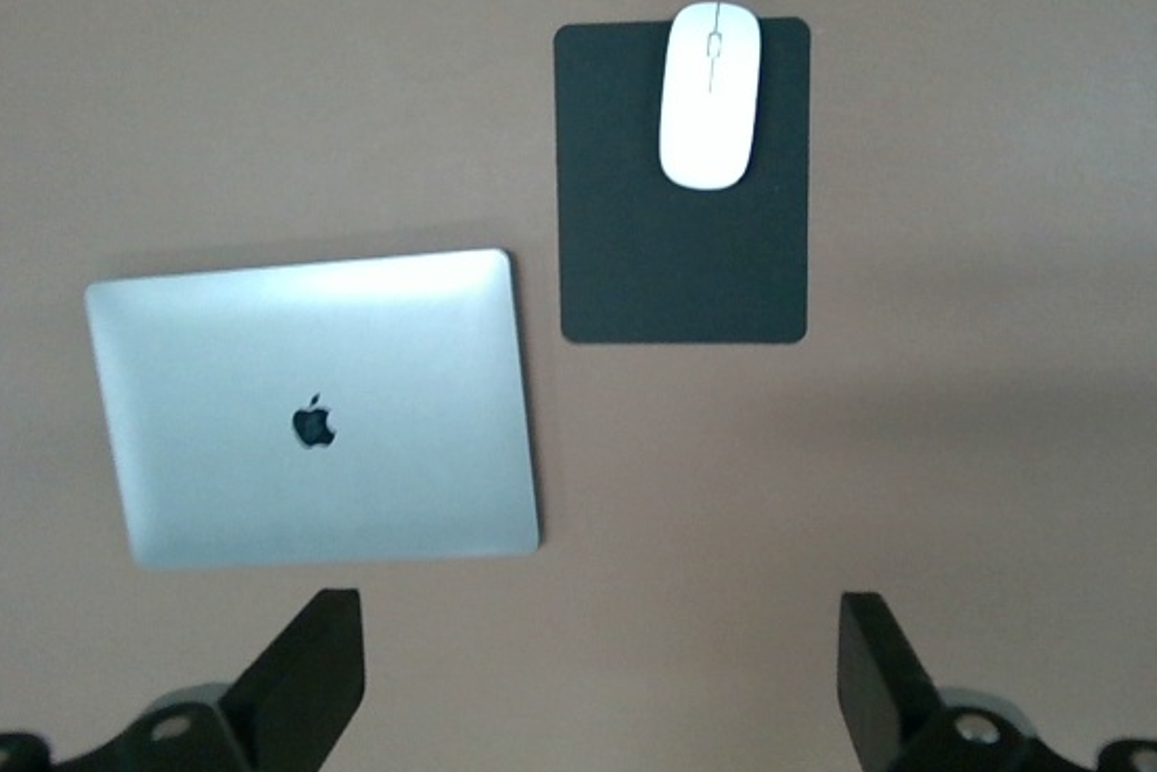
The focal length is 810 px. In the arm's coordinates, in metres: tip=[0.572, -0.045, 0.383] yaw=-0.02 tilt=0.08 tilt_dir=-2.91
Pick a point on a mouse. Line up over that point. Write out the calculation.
Mouse: pixel (712, 67)
Where the gripper would land: (678, 357)
Offset right in the image ≈ 0.025 m
Offset up in the image ≈ 0.184 m
Image right, in the arm's axes = (cos(yaw), sin(yaw)) = (cos(-0.02), sin(-0.02)) = (1.000, -0.020)
Image up, in the arm's axes = (-sin(yaw), cos(yaw)) = (0.020, 1.000)
Move = offset right × image right + offset up × image up = 0.025 × (1.000, -0.020) + 0.184 × (0.020, 1.000) = (0.029, 0.183) m
New position = tip + move = (0.572, -0.045) + (0.029, 0.183) = (0.601, 0.138) m
Distance to move = √(0.029² + 0.183²) = 0.185 m
Already lined up (within 0.02 m)? 0.185 ≥ 0.02, so no
